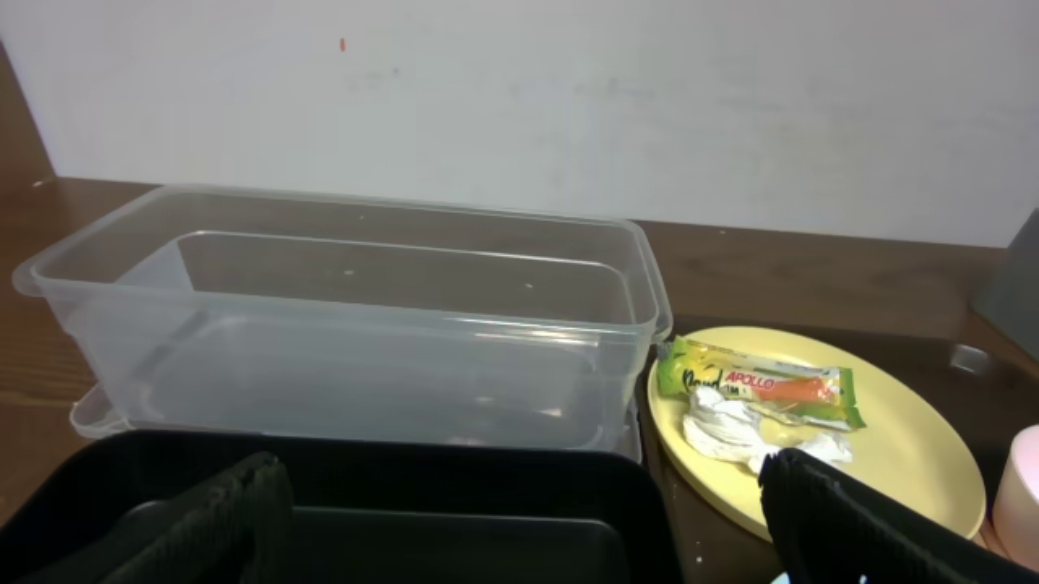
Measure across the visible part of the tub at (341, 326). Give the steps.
Real span ≈ 29.8 cm
Edges: (51, 306), (664, 334)
Span in pixels = √((664 − 51)² + (334 − 306)²) = 614 px
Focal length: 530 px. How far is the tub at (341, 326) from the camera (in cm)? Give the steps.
Depth = focal length × real span / span in pixels = 530 × 29.8 / 614 = 25.7 cm
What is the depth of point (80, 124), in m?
0.561
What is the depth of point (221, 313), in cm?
25.6
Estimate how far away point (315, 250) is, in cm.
37.7
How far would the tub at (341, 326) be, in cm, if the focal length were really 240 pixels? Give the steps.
Depth = focal length × real span / span in pixels = 240 × 29.8 / 614 = 11.6 cm
